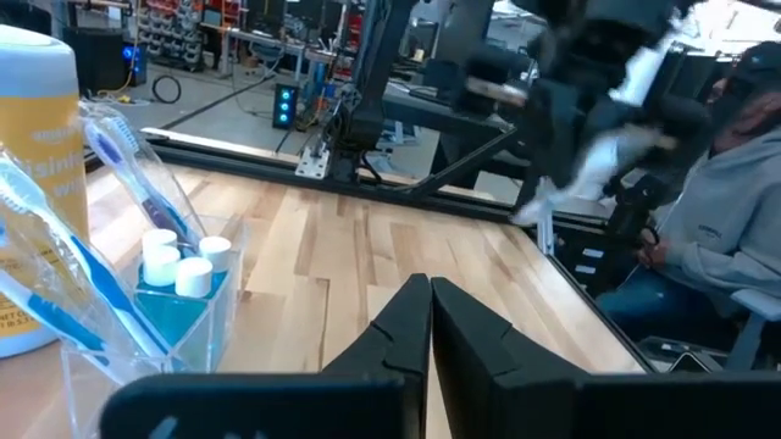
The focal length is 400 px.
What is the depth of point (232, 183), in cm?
66.7
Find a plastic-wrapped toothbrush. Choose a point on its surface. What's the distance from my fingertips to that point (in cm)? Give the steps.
Where the fingertips would meet: at (430, 293), depth ≈ 11.0 cm
Plastic-wrapped toothbrush: at (126, 154), depth ≈ 29.2 cm
Ahead = object depth − fingertip depth = 29.2 − 11.0 = 18.2 cm
Right of the fingertips ≈ -21.0 cm
Down from the fingertips ≈ -7.1 cm
Straight-line distance = √(ahead² + right² + down²) = √(18.2² + (-21.0)² + (-7.1)²) = 28.7 cm
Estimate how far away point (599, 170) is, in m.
0.30
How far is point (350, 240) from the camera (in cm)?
58.3
